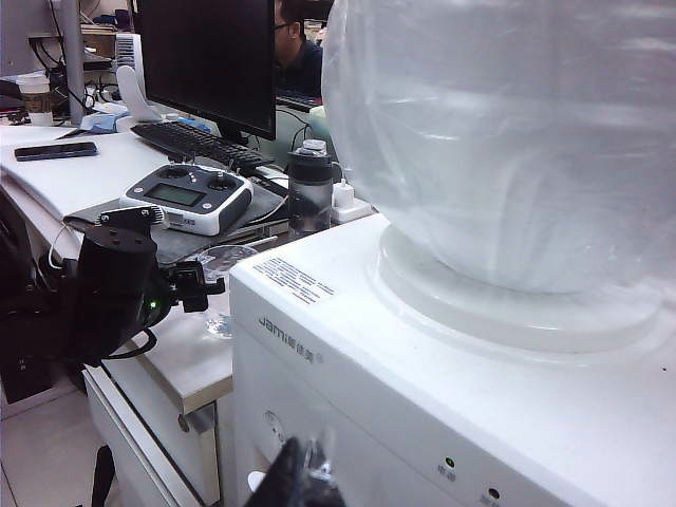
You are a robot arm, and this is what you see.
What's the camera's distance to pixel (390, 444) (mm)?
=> Approximately 267 millimetres.
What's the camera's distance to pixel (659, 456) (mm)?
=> Approximately 216 millimetres.
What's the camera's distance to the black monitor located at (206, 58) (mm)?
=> Approximately 1049 millimetres.
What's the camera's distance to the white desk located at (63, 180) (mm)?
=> Approximately 957 millimetres.
